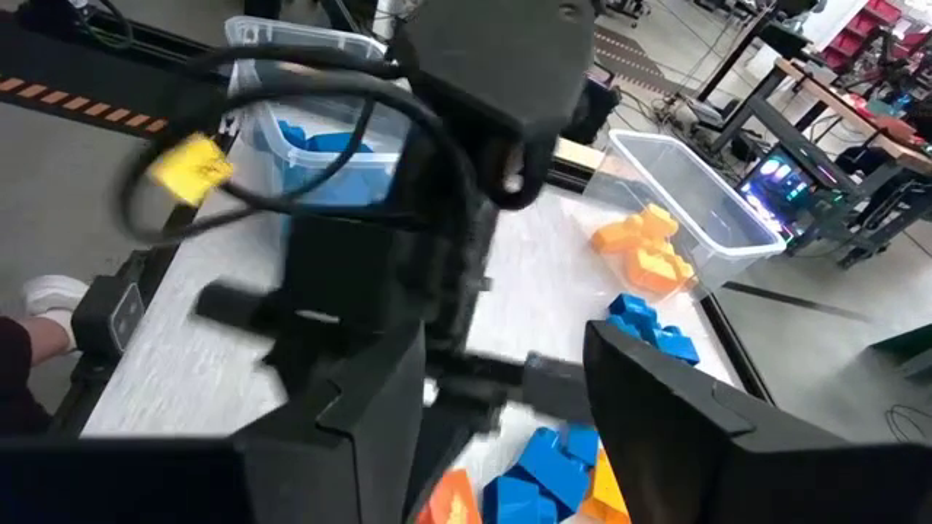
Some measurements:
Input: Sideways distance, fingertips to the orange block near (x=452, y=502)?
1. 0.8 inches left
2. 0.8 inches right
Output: 1. 0.8 inches left
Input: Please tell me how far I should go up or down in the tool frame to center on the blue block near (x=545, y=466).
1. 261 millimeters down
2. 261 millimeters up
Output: 1. 261 millimeters down
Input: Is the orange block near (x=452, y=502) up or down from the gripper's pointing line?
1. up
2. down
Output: 2. down
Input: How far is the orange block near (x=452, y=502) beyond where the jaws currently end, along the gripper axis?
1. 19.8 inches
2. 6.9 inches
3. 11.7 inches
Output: 2. 6.9 inches
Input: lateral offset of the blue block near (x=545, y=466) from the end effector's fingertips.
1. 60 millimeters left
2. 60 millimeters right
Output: 2. 60 millimeters right
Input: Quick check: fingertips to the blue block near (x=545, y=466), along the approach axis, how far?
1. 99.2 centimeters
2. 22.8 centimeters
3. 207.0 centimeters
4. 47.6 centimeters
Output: 2. 22.8 centimeters
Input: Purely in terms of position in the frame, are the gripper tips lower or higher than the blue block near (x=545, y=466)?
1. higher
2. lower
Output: 1. higher
